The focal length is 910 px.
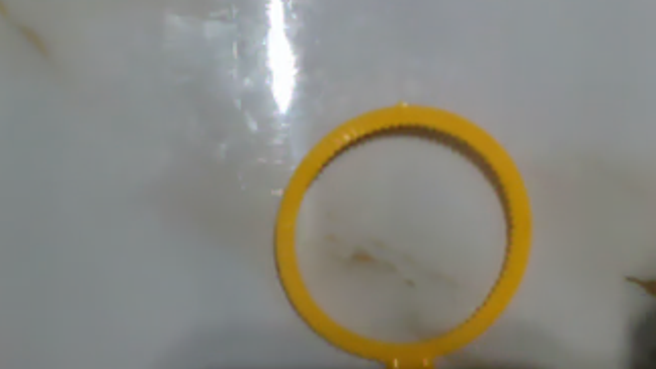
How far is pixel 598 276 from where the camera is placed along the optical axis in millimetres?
222

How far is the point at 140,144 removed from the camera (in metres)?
0.213

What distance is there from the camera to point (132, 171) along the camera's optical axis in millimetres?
212

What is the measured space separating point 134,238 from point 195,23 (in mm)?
52

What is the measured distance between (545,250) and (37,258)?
0.120 meters

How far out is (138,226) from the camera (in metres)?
0.212

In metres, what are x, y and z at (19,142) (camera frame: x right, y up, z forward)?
(-0.072, 0.010, 0.210)

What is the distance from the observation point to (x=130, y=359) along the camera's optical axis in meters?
0.211

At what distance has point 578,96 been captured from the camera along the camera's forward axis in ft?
0.733

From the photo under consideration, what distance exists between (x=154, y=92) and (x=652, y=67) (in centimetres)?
11.8

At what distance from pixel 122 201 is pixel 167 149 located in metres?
0.016

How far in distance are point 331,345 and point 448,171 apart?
1.96 inches

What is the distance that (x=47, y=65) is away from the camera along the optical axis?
0.695ft

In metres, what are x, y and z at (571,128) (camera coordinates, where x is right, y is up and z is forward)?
(0.058, 0.013, 0.223)

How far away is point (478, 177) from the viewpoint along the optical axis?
0.722ft

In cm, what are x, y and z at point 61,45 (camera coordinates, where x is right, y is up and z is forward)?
(-6.2, 3.2, 21.2)

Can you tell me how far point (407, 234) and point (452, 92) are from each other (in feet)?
0.116

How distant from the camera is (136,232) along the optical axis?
0.695ft
